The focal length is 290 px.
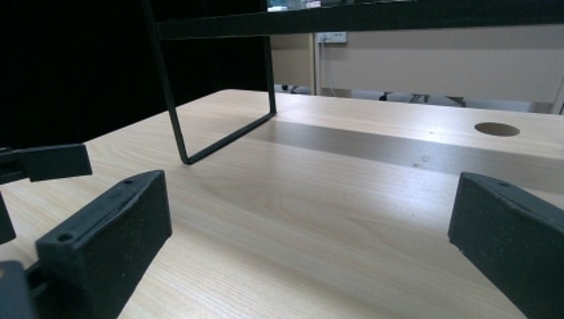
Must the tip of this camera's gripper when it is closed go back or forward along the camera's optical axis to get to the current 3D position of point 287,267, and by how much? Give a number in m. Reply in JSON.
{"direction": "forward", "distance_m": 0.091}

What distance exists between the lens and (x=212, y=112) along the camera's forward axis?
0.53m

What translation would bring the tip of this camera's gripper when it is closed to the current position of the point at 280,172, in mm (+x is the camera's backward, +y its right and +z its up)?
(-206, -10, -4)

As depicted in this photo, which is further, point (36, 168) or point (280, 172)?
point (280, 172)

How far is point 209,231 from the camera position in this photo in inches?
9.50

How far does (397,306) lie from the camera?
0.17 m

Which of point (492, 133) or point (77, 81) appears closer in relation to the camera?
point (492, 133)

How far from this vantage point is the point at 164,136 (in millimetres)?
444

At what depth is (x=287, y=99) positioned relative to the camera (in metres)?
0.57

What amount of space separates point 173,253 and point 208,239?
0.03 meters

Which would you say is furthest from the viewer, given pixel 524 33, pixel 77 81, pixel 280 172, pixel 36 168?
pixel 524 33

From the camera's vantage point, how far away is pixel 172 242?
0.23m

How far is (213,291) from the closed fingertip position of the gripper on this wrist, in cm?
12.3

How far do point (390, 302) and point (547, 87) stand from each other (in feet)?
5.26

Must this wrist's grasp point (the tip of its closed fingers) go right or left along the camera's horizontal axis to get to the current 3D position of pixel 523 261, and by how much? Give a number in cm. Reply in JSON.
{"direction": "right", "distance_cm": 4.9}

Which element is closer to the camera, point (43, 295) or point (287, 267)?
point (43, 295)

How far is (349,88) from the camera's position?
5.669 ft

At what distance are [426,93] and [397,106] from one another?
1234 mm

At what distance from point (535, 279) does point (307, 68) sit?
176.8cm

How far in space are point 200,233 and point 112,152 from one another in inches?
9.65

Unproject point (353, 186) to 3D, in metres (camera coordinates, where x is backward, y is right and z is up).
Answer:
(-0.286, 0.071, -0.026)

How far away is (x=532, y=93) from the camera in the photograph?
130.3 centimetres

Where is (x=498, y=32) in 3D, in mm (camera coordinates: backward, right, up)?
(-1277, 968, 572)

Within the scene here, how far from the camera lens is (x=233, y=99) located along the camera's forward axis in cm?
60.1

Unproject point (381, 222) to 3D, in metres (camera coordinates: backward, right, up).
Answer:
(-0.238, 0.083, -0.051)

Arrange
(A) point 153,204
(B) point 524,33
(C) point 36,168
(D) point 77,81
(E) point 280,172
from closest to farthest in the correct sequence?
(A) point 153,204 < (C) point 36,168 < (E) point 280,172 < (D) point 77,81 < (B) point 524,33

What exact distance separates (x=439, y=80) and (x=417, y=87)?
11.2 cm
